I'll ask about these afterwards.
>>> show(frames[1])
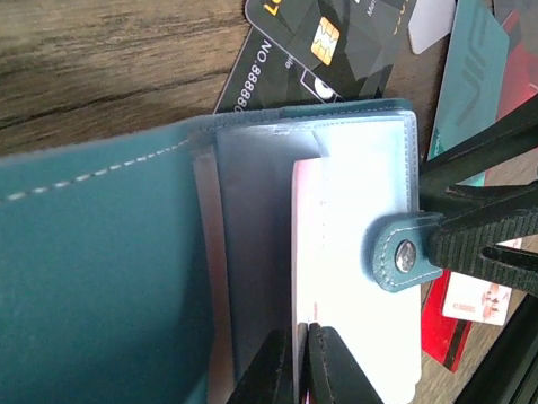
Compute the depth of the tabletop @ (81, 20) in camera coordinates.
8.1 centimetres, roughly.
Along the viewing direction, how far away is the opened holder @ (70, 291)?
Roughly 8.0 centimetres.
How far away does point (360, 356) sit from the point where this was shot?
Looks like 12.6 centimetres.
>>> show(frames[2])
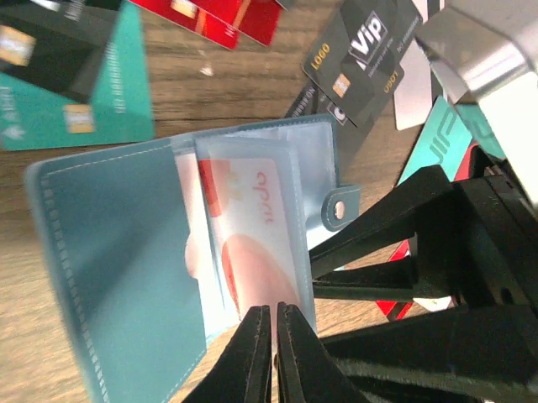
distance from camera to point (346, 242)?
Maybe 13.0 centimetres.
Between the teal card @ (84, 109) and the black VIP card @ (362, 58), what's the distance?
It comes to 14.9 centimetres.
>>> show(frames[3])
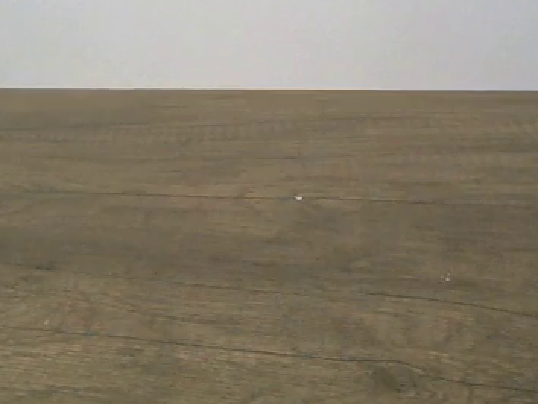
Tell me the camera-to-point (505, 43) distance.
About 45.9 centimetres from the camera.
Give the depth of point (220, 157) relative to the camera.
The camera is 41.1 centimetres from point (220, 157).
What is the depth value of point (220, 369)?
It's roughly 25.4 centimetres from the lens.
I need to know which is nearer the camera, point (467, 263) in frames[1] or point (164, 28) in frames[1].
Closer: point (164, 28) in frames[1]
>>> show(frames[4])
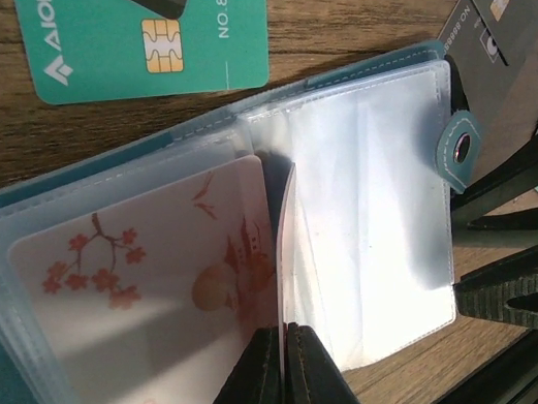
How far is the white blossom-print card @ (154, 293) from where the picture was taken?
It's 9.1 centimetres away.
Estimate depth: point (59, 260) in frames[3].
Point (59, 260) in frames[3] sits about 32.2 centimetres away.
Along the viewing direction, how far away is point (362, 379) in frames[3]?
Point (362, 379) in frames[3] sits about 24.7 centimetres away.
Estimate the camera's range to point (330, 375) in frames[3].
Roughly 24.8 centimetres.
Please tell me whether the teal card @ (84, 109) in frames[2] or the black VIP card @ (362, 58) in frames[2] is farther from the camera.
Looks like the black VIP card.
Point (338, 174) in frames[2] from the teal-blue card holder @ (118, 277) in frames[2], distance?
It's about 12.6 centimetres.
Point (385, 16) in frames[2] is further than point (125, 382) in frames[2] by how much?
Close to 8.0 centimetres.
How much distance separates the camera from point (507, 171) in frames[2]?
11.6 centimetres.
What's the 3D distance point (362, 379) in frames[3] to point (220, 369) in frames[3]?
Around 6.0 centimetres.
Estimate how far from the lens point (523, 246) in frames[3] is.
Close to 31.4 centimetres.
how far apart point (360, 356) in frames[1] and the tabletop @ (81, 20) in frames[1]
10.8 centimetres or so.
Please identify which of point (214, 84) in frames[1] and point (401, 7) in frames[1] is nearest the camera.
Point (214, 84) in frames[1] is the nearer one.
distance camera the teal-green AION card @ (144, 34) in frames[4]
8.7 centimetres.
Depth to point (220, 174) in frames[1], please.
That's 10.0 centimetres.
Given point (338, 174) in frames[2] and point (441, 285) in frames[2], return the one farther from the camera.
That would be point (338, 174) in frames[2].
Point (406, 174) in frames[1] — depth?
Its depth is about 13.0 centimetres.
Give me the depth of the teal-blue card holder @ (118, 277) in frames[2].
11.1 centimetres from the camera.
